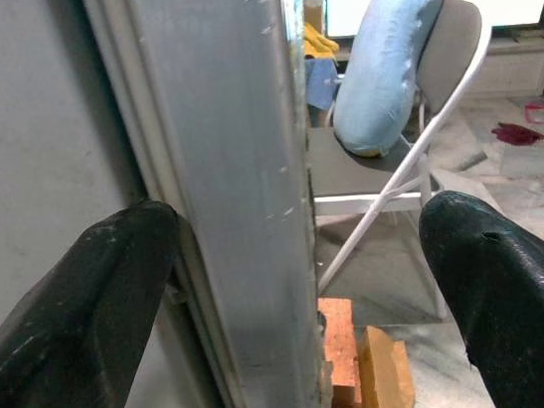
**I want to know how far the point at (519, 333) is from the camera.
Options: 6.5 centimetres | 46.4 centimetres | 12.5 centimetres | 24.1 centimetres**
6.5 centimetres

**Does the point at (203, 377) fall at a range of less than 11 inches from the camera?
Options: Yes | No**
Yes

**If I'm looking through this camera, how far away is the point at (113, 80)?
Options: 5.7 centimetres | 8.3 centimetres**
8.3 centimetres

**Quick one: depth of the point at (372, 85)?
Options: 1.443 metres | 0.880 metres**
0.880 metres

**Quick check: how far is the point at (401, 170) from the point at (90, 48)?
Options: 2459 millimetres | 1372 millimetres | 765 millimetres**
765 millimetres

